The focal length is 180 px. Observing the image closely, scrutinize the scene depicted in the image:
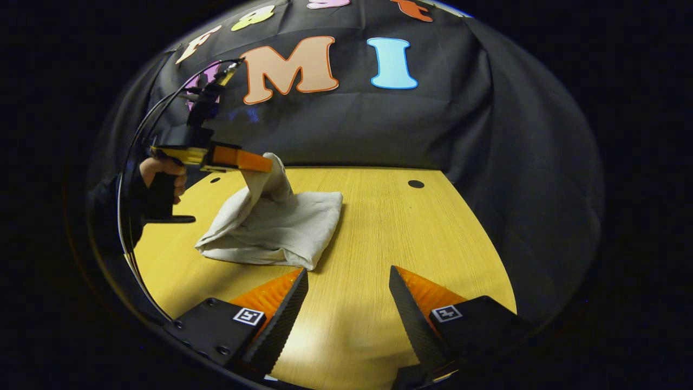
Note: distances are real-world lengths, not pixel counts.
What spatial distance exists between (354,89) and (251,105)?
365 millimetres

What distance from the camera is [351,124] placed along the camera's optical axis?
19.96 inches

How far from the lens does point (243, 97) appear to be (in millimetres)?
439

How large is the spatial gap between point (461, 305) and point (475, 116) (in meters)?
0.62

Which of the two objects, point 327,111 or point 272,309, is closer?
point 272,309

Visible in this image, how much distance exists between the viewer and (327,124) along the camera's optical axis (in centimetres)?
51.7

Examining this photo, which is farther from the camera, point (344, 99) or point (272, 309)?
point (344, 99)

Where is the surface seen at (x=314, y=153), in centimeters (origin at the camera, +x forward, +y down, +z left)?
(58.5, -18.6, 11.6)

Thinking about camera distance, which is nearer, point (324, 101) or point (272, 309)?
point (272, 309)

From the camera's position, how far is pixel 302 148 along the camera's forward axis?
22.58 inches

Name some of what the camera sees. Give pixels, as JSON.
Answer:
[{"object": "yellow wooden worktop", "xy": [379, 227]}]

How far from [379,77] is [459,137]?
347mm

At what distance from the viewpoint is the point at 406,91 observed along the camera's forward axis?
1.340 ft

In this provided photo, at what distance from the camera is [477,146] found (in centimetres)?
45.1

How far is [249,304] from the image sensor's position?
0.08 metres

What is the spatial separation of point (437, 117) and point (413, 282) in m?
0.53

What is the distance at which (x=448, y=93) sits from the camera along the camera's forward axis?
0.37m

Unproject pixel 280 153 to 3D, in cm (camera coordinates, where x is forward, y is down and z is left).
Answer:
(59.1, -19.4, 25.1)
